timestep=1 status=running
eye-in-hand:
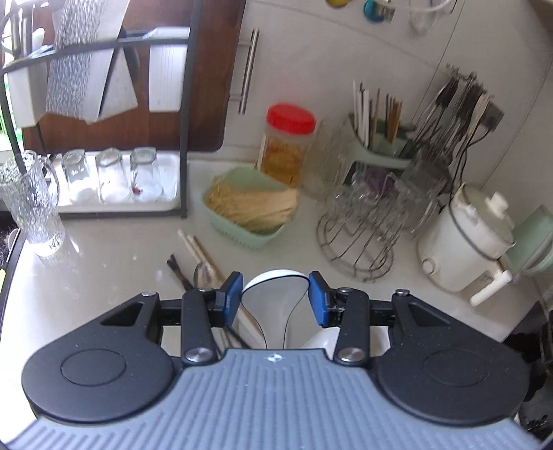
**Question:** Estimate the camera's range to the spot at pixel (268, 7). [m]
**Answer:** 0.337

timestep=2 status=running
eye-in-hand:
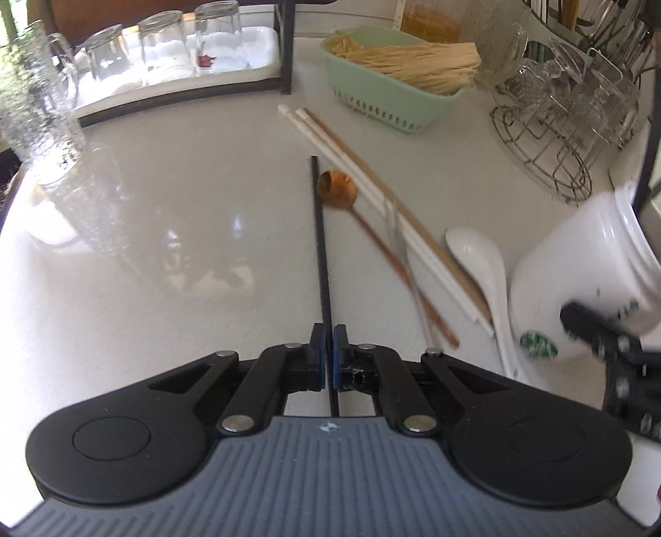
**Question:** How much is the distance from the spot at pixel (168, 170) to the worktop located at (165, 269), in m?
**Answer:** 0.093

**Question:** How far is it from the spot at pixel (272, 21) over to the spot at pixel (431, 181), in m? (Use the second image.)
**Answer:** 0.323

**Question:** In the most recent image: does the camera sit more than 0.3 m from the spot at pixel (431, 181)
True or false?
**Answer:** False.

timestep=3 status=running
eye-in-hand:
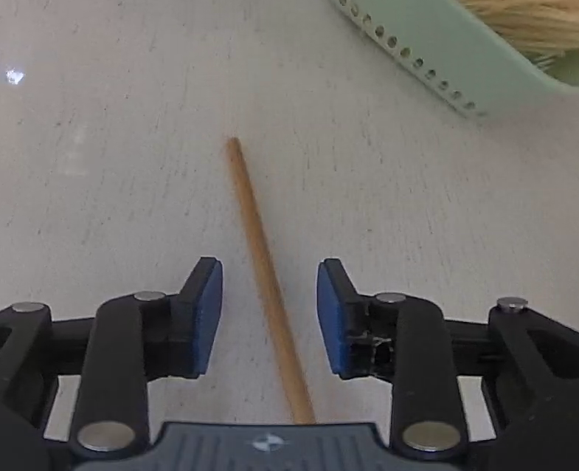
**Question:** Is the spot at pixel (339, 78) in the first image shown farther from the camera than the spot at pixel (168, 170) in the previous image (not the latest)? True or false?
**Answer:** True.

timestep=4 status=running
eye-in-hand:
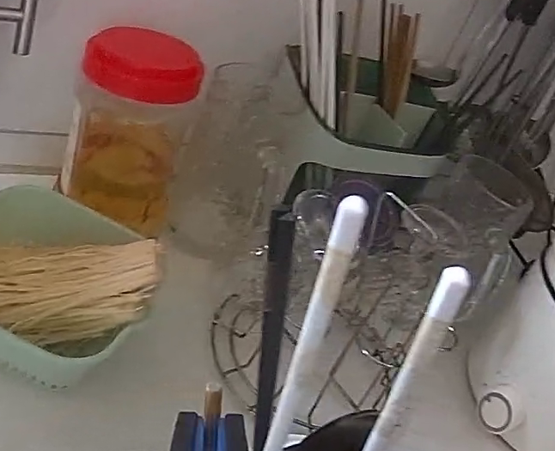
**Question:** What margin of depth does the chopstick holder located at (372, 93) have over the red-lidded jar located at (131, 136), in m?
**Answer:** 0.148

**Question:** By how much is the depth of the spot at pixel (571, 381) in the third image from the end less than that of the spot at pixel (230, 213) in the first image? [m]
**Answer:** 0.227

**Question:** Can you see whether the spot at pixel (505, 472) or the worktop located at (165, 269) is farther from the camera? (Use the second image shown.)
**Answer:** worktop located at (165, 269)

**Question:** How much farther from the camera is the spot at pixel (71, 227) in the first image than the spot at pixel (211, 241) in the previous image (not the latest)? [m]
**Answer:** 0.166

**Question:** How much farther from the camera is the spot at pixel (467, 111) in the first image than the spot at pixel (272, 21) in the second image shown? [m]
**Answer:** 0.105

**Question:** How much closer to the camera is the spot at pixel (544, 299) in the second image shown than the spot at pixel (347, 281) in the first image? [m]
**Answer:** 0.276

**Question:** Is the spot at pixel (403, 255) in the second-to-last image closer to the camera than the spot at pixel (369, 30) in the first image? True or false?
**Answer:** True.

